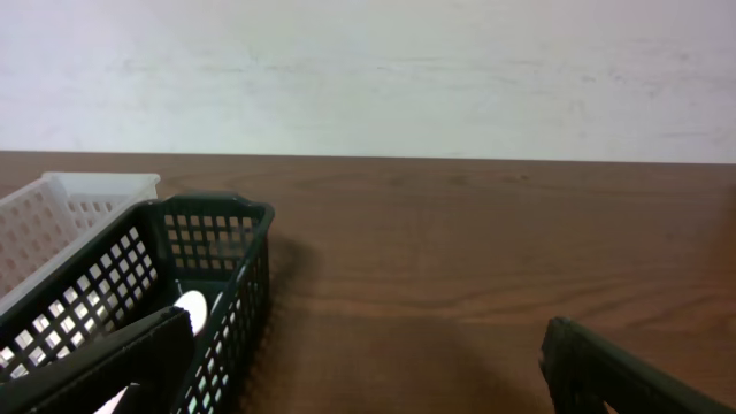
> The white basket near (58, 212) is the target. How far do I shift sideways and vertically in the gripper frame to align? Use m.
Move the gripper 0.300 m left and 0.084 m down.
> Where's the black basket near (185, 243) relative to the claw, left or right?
Left.
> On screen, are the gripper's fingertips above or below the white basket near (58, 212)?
In the picture, the gripper's fingertips are below the white basket near (58, 212).
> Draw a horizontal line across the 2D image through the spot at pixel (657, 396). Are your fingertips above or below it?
The fingertips appear above the spot at pixel (657, 396) in the 2D image.
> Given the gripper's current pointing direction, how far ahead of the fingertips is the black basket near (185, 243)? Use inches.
Something like 8.6 in.
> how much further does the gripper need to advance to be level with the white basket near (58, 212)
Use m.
0.250 m forward.
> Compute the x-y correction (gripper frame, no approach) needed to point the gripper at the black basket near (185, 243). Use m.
Shift 0.162 m left and 0.099 m down.
